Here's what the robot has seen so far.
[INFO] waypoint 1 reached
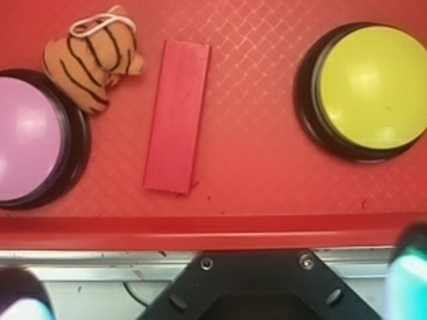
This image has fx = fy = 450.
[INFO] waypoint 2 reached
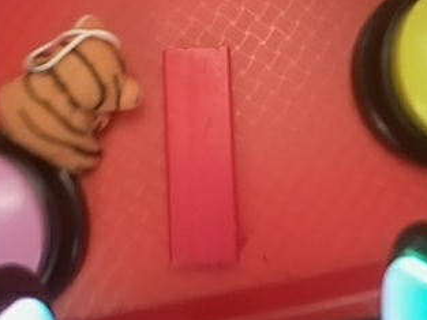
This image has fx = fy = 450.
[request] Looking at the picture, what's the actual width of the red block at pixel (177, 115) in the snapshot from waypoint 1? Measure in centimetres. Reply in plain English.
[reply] My estimate is 2.8 centimetres.
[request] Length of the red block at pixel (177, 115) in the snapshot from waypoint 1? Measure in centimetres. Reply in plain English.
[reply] Probably 9.5 centimetres.
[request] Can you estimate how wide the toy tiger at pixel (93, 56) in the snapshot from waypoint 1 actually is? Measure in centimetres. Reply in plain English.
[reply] Just about 5.9 centimetres.
